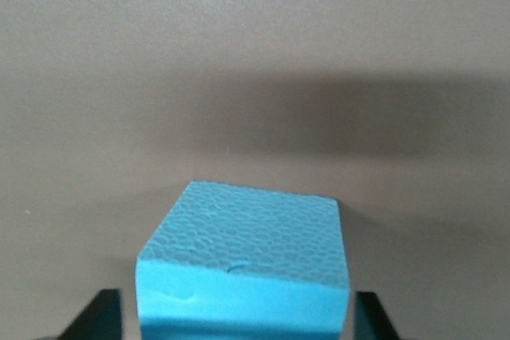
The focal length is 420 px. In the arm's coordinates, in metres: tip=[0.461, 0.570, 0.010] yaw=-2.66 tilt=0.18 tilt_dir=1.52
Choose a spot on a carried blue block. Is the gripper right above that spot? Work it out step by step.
Carried blue block: at (240, 305)
Spot straight below the gripper: (242, 302)
Error right in the picture ≈ 0.006 m
Error up in the picture ≈ 0.026 m
Picture right, in the arm's axes = (cos(yaw), sin(yaw)) = (cos(-2.66), sin(-2.66)) = (-0.886, -0.463)
Picture up, in the arm's axes = (-sin(yaw), cos(yaw)) = (0.463, -0.886)
Move = error right · picture right + error up · picture up = 0.006 · (-0.886, -0.463) + 0.026 · (0.463, -0.886) = (0.007, -0.026) m
Goal = tip + move = (0.461, 0.570) + (0.007, -0.026) = (0.468, 0.544) m
Length of the move = √(0.007² + (-0.026)²) = 0.027 m
Lined up (within 0.02 m)? 0.027 ≥ 0.02, so no
